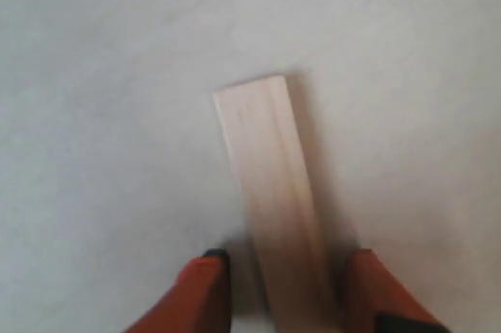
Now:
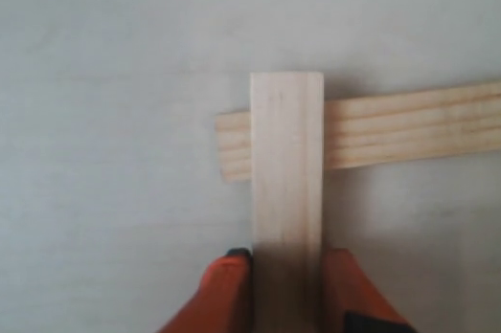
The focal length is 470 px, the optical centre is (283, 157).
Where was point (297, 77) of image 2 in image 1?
moved
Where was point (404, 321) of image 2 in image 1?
on the gripper
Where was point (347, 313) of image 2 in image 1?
on the gripper
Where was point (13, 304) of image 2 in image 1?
out of view
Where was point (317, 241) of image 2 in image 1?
moved
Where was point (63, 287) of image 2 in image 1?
out of view
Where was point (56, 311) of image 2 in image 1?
out of view
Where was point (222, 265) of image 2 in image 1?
on the gripper
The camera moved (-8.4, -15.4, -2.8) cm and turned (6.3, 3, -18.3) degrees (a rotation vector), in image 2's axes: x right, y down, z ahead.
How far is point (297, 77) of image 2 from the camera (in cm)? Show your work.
Same point in image 1: it moved, so can't triangulate
Depth by eye ~ 10.6 cm
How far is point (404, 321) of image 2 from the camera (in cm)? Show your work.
Same point in image 1: it moves with the camera, so can't triangulate
Depth by eye ~ 8.4 cm
